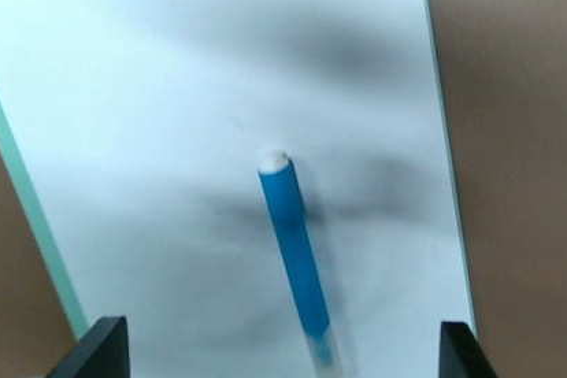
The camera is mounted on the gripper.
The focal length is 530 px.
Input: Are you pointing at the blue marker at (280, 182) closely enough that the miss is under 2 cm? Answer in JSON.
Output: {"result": false}
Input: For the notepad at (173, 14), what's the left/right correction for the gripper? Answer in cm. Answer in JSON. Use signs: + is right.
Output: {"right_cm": -5.7}
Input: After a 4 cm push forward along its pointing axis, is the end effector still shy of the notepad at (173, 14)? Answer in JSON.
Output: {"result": true}
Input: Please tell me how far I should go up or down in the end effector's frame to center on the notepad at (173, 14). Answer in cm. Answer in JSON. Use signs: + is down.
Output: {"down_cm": -10.8}
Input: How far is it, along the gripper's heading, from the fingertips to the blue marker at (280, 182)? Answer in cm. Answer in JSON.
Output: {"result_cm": 9.1}
